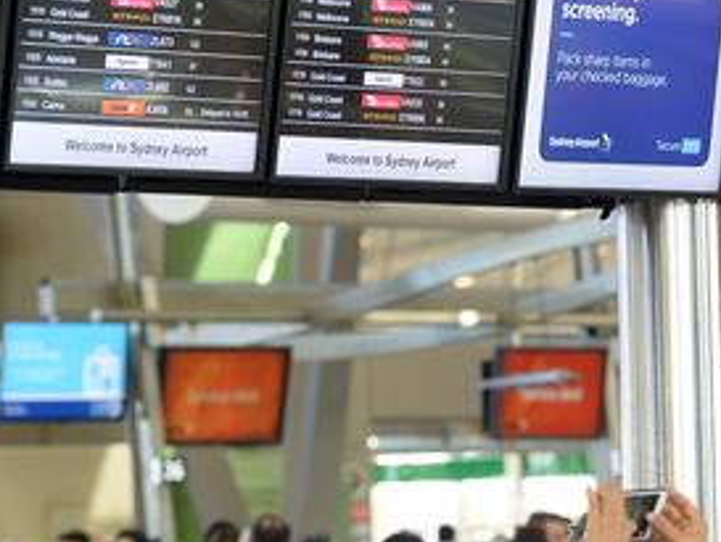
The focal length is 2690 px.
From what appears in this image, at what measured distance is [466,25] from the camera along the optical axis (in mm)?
4884

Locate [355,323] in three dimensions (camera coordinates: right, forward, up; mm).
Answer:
(-40, 20560, -403)

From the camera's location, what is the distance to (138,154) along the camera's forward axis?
15.1 feet

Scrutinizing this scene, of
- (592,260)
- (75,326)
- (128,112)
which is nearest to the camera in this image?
(128,112)

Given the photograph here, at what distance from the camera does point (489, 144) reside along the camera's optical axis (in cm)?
490

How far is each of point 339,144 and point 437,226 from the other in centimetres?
1562

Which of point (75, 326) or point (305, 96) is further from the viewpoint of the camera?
point (75, 326)

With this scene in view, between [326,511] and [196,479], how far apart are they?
1.15 meters

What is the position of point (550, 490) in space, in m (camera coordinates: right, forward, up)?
(2.04, 28.77, -2.35)

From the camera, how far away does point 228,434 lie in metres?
17.8

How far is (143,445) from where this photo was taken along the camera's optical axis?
19.0 metres

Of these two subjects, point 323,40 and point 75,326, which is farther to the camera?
point 75,326

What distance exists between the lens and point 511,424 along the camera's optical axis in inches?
767

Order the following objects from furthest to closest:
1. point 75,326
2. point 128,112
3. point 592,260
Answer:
point 592,260
point 75,326
point 128,112

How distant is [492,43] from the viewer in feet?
16.1

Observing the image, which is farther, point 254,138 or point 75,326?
point 75,326

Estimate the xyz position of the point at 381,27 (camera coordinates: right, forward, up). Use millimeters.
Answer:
(38, 4812, 434)

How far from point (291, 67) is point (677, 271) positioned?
3.09 ft

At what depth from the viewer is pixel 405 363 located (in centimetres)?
2743

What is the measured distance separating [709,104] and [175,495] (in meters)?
19.0

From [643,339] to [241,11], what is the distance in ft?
3.64

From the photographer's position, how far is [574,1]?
4980 millimetres

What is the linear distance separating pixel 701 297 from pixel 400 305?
590 inches
